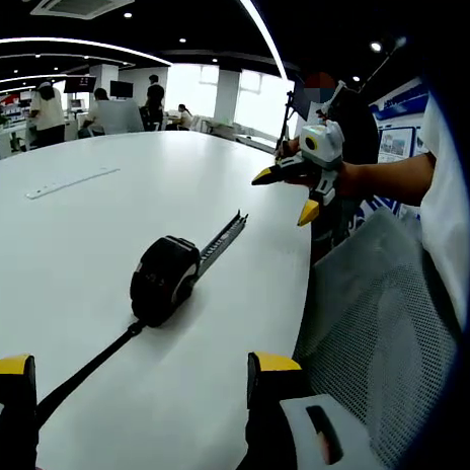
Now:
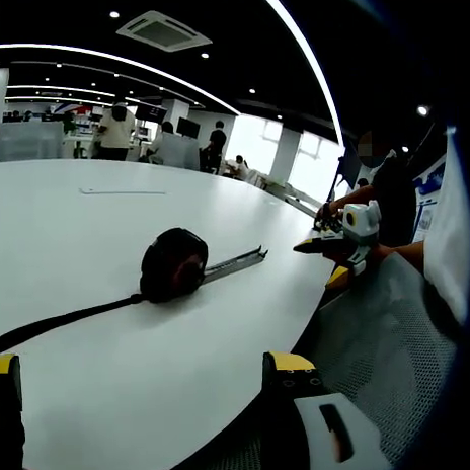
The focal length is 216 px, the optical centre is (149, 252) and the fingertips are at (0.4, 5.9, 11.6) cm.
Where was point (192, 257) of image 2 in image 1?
[187, 271]
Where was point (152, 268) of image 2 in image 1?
[143, 296]
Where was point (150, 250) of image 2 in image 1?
[136, 277]
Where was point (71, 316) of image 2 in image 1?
[78, 377]
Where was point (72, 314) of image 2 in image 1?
[78, 374]
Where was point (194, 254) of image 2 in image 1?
[189, 267]
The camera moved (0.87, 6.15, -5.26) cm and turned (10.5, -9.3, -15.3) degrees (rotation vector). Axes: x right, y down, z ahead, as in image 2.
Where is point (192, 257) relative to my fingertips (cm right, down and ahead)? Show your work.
Same point in image 1: (187, 271)
Lens distortion: small
With the camera's turn undone = (187, 271) rotated by (-10.5, 9.3, 15.3) degrees = (214, 329)
Disparity in y = 329 - 257 = 72 px
Pixels from centre = 329 - 252 = 77 px
Depth = (focal length · move down - pixels from centre · move ahead) / disparity = (216 · 6.15 - 77 · (-5.26)) / 72 = (1328.4 - (-405.02)) / 72 = 1733.42 / 72 = 24.1 cm
Right of the camera = (x - centre x) · depth / focal length = (192 - 149) · 24.1 / 216 = 4.8 cm
Down from the camera = (y - centre y) · depth / focal length = (257 - 252) · 24.1 / 216 = 0.6 cm
From the fingertips = (right, down, depth) - fingertips = (4.8, 0.6, 24.1) - (0.4, 5.9, 11.6) = (4.4, -5.3, 12.5) cm
Between the fingers? no
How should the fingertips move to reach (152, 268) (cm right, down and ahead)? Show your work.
Same point in image 1: (143, 296)
Lens distortion: small
With the camera's turn undone = (143, 296) rotated by (-10.5, 9.3, 15.3) degrees = (161, 341)
Disparity in y = 341 - 268 = 73 px
Pixels from centre = 341 - 252 = 89 px
Depth = (focal length · move down - pixels from centre · move ahead) / disparity = (216 · 6.15 - 89 · (-5.26)) / 73 = (1328.4 - (-468.14)) / 73 = 1796.54 / 73 = 24.6 cm
Right of the camera = (x - centre x) · depth / focal length = (152 - 149) · 24.6 / 216 = 0.3 cm
Down from the camera = (y - centre y) · depth / focal length = (268 - 252) · 24.6 / 216 = 1.8 cm
From the fingertips = (right, down, depth) - fingertips = (0.3, 1.8, 24.6) - (0.4, 5.9, 11.6) = (-0.1, -4.1, 13.0) cm
Between the fingers? no
